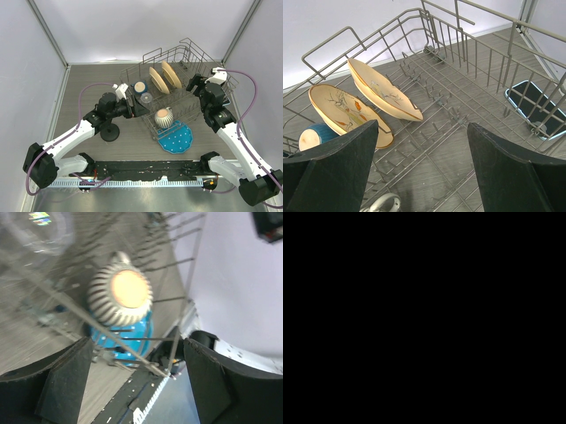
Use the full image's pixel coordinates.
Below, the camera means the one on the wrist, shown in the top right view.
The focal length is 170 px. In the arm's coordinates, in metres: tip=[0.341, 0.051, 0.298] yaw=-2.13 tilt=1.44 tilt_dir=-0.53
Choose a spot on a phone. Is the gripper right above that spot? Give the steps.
Phone: at (534, 94)
Going straight down, the gripper lands at: (455, 179)
Error right in the picture ≈ 0.215 m
Error up in the picture ≈ 0.188 m
Picture right, in the arm's axes = (cos(yaw), sin(yaw)) = (cos(-2.13), sin(-2.13)) = (-0.531, -0.848)
Picture up, in the arm's axes = (-sin(yaw), cos(yaw)) = (0.848, -0.531)
Move = error right · picture right + error up · picture up = 0.215 · (-0.531, -0.848) + 0.188 · (0.848, -0.531) = (0.045, -0.282) m
Goal = tip + move = (0.341, 0.051) + (0.045, -0.282) = (0.386, -0.231) m
Length of the move = √(0.045² + (-0.282)²) = 0.286 m
Lined up (within 0.02 m)? 0.286 ≥ 0.02, so no
